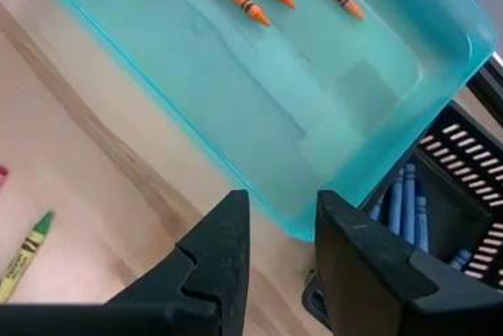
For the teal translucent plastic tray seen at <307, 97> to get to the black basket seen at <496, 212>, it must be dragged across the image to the right.
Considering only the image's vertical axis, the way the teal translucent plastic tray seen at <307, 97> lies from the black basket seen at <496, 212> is up.
